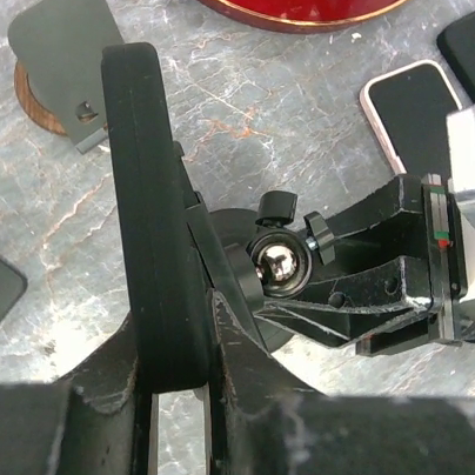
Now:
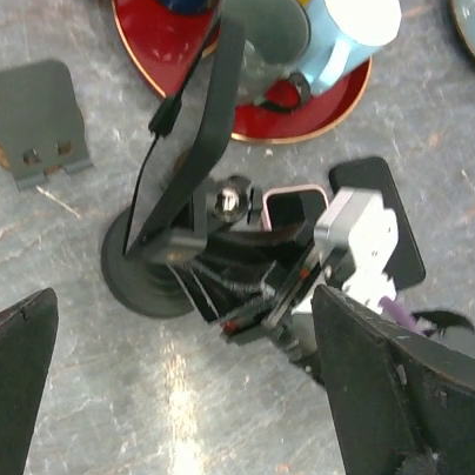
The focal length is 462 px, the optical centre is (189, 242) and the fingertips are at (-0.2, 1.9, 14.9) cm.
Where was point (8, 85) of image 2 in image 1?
[36, 26]
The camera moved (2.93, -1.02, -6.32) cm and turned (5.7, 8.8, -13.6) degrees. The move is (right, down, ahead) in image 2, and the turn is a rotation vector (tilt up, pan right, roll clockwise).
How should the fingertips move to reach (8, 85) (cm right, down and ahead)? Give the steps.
Match in image 1: (36, 26)
Lens distortion: small
Corrected for the turn = (36, 26) rotated by (-5.7, -8.8, 13.6) degrees = (14, 31)
Shift in y = 31 - 85 = -54 px
Pixels from centre = 31 - 242 = -211 px
Depth = (focal length * move down - pixels from centre * move ahead) / shift = (462 * (-1.02) - (-211) * (-6.32)) / (-54) = (-471.24 - 1333.52) / (-54) = -1804.76 / (-54) = 33.4 cm
Right of the camera ≈ -13.2 cm
Down from the camera ≈ -11.5 cm
Offset = (right, down, depth) - fingertips = (-13.2, -11.5, 33.4) - (-0.2, 1.9, 14.9) = (-13.0, -13.4, 18.5) cm
Between the fingers? no
